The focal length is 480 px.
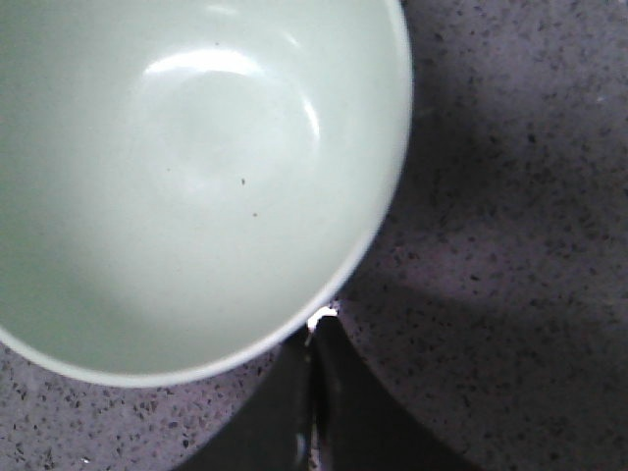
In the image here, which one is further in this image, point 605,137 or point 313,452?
point 605,137

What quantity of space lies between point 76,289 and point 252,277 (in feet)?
0.164

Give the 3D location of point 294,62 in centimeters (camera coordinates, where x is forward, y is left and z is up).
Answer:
(15.7, 0.5, 5.2)

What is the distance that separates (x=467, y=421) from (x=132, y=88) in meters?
0.155

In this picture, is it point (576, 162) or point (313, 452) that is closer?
point (313, 452)

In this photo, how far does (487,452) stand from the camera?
0.490ft

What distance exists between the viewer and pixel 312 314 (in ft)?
0.344

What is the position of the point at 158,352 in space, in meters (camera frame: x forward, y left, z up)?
(0.122, 0.038, -0.032)

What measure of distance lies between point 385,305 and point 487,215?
0.043m

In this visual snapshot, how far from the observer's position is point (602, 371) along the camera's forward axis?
0.475ft

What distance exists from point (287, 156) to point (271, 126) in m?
0.012

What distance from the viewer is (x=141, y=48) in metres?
0.163

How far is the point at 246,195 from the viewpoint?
0.542ft

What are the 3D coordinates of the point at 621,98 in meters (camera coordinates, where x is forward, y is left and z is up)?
(0.149, -0.095, 0.038)

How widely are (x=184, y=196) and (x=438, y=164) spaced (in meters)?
0.087

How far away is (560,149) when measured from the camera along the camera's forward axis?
0.497ft

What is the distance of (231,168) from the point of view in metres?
0.167

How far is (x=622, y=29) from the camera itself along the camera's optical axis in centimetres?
15.0

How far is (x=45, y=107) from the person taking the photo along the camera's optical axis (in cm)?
15.3

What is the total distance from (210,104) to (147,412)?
0.362ft
